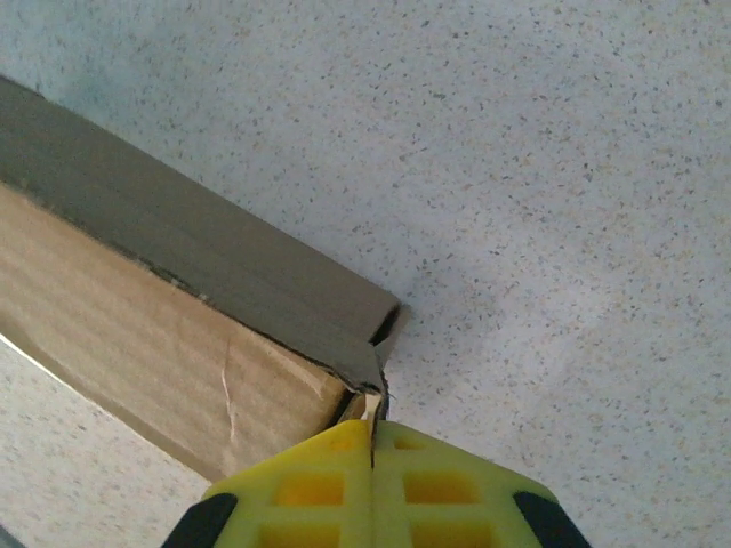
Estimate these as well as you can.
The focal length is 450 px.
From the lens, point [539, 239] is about 26.7 cm away.
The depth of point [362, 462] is 7.2 cm.
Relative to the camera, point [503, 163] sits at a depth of 27.0 cm.
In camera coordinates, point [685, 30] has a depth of 25.5 cm.
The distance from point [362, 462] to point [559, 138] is 25.2 cm.
